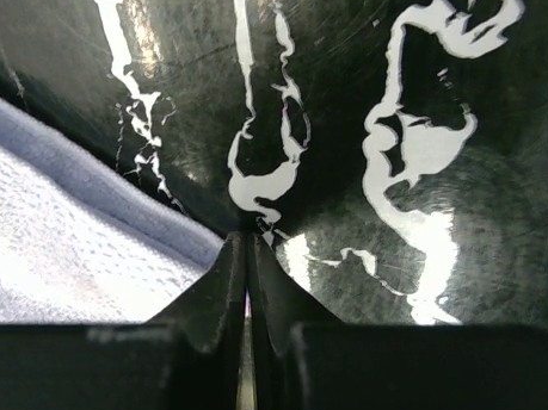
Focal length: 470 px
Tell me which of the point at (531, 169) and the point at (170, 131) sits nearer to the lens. point at (531, 169)
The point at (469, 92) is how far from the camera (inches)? 3.8
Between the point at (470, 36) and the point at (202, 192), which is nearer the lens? point at (470, 36)
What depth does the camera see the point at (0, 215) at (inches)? 6.5
